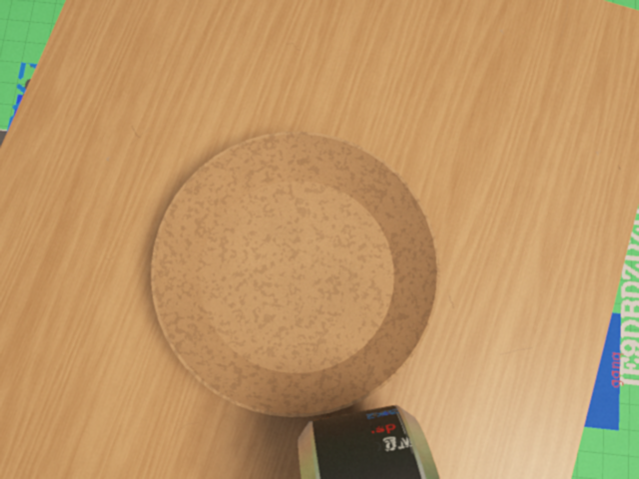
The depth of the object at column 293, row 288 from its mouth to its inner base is 0.014 m.
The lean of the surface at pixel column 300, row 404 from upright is 42°.
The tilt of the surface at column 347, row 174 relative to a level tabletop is 45°.
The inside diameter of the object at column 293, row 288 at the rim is 0.099 m.
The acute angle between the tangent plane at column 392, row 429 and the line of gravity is 30°.
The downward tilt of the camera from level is 78°.
